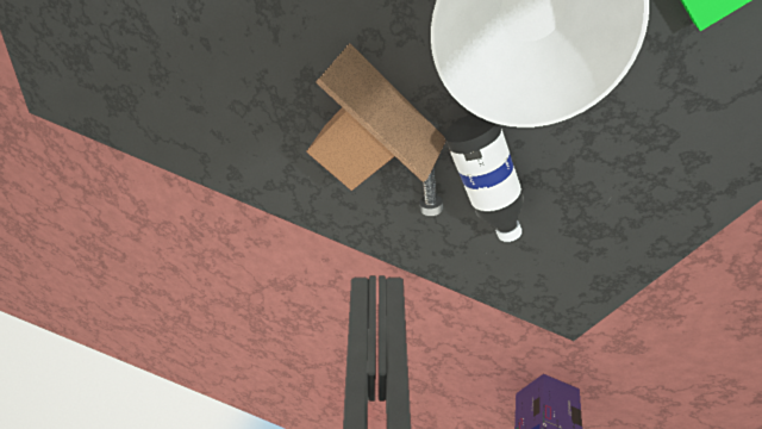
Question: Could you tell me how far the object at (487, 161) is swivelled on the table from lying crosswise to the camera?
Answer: 64°

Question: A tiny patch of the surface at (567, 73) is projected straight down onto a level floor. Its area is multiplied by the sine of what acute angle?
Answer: 37°

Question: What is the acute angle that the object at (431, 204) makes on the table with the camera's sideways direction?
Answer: 81°

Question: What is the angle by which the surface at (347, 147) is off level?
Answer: 0°

